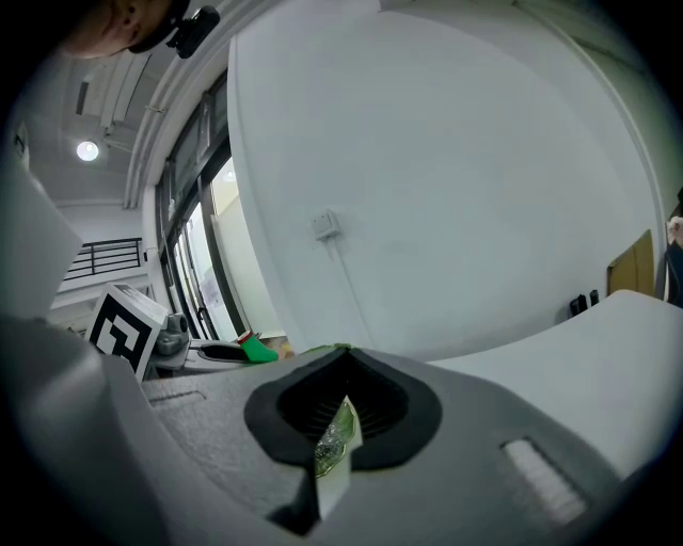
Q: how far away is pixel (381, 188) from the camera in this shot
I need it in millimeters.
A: Close to 473 mm.
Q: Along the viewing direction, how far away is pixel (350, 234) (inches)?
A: 21.0 in or so.
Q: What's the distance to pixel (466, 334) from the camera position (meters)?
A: About 0.431 m.
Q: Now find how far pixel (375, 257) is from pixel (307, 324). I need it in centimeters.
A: Straight line: 39.6 cm.
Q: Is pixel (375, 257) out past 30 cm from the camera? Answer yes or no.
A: Yes.
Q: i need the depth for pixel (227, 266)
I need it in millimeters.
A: I'd estimate 1337 mm.
